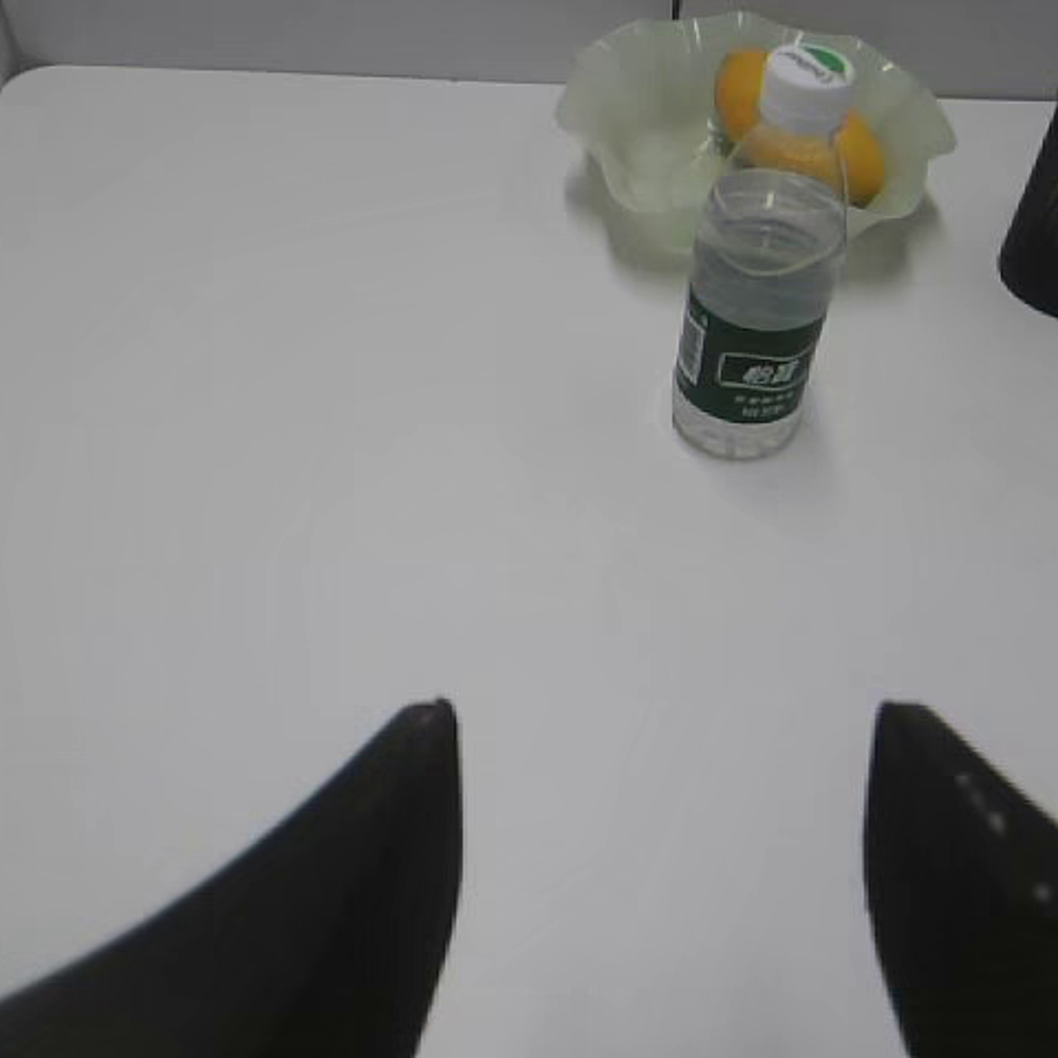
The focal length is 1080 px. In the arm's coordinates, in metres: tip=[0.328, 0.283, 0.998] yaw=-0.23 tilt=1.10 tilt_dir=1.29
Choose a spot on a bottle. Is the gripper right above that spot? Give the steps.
Bottle: pixel (772, 241)
Spot straight below the gripper: below the image
Gap right in the image ≈ 0.056 m
Gap up in the image ≈ 0.283 m
Image right, in the arm's axes = (cos(yaw), sin(yaw)) = (cos(-0.23), sin(-0.23)) = (0.974, -0.228)
Image up, in the arm's axes = (-sin(yaw), cos(yaw)) = (0.228, 0.974)
Move = gap right × image right + gap up × image up = 0.056 × (0.974, -0.228) + 0.283 × (0.228, 0.974) = (0.119, 0.263) m
Goal = tip + move = (0.328, 0.283) + (0.119, 0.263) = (0.447, 0.546) m
Distance to move = √(0.119² + 0.263²) = 0.289 m
Lined up (within 0.02 m)? 0.289 ≥ 0.02, so no
